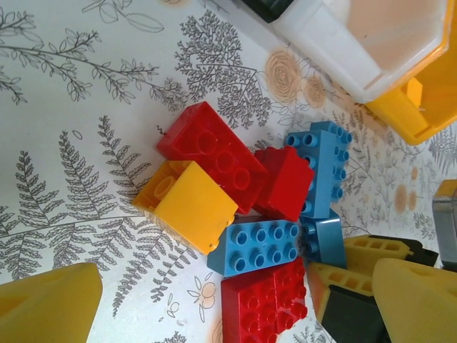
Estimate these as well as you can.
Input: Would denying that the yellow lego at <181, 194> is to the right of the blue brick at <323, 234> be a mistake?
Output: No.
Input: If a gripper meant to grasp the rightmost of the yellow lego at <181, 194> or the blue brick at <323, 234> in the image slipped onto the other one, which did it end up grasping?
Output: The yellow lego.
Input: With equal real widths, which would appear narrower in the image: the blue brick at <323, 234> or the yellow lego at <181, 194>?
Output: The blue brick.
